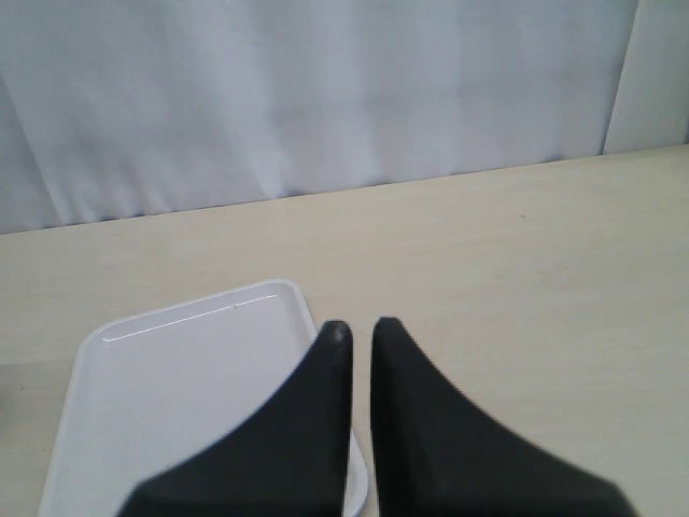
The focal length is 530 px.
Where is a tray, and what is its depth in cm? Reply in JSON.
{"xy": [171, 399], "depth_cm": 42.4}
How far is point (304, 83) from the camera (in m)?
0.645
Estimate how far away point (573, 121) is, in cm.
69.6
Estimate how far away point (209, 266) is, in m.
0.592
